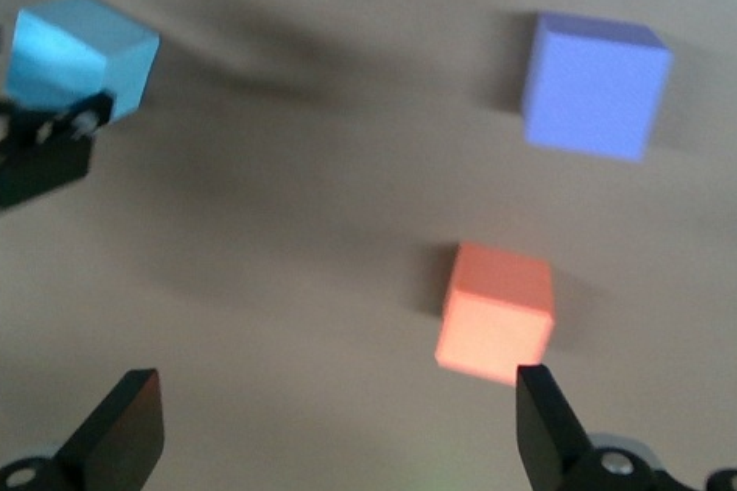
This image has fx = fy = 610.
Q: After a quarter turn clockwise of the image, which of the orange block located at <497, 323> or the blue block located at <599, 70> lies closer to the left edge?
A: the orange block
Q: Would pulling the orange block located at <497, 323> to the left bring it closer to the centre of the photo?
A: yes
